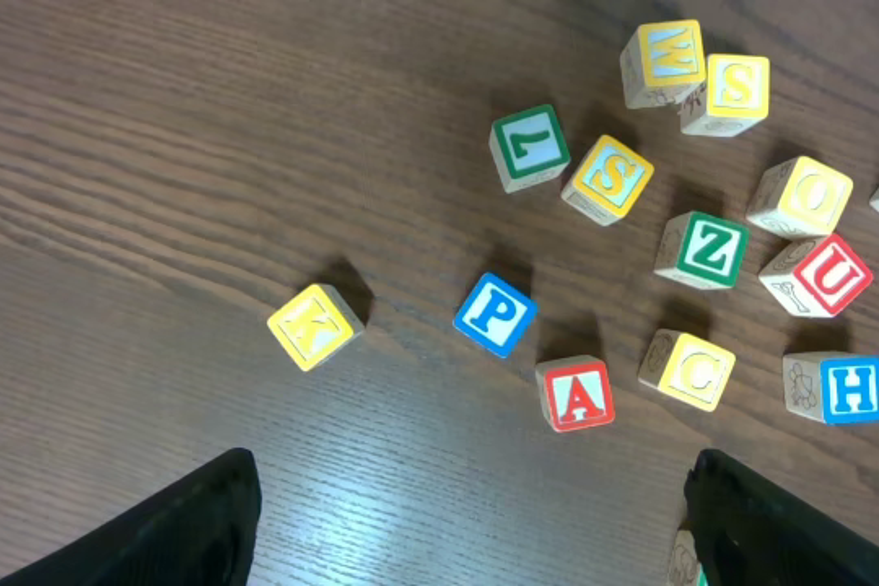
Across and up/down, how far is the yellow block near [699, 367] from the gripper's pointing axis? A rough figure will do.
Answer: right: 11 cm, down: 7 cm
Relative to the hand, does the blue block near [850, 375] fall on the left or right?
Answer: right
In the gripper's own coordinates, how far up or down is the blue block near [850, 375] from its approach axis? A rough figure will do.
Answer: down: 7 cm
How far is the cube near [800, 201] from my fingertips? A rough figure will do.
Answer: roughly 24 cm
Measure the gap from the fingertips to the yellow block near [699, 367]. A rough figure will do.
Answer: roughly 19 cm
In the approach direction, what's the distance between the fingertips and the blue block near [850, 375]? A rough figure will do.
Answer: roughly 14 cm
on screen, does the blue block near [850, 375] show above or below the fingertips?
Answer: above
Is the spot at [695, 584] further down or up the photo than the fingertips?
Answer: down
